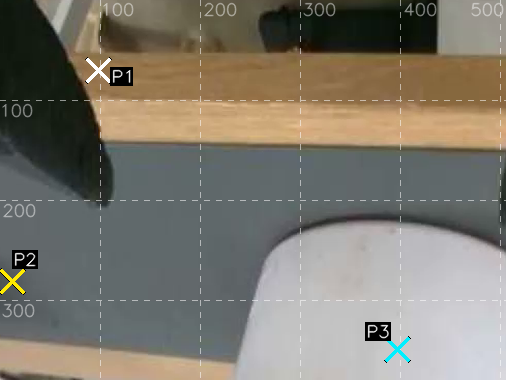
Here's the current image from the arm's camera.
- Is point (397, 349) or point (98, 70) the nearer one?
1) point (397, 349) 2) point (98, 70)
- 1) point (397, 349)
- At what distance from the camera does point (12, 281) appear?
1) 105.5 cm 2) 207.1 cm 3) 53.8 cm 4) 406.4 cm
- 3) 53.8 cm
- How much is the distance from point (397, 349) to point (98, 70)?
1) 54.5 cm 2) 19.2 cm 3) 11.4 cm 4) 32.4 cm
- 2) 19.2 cm
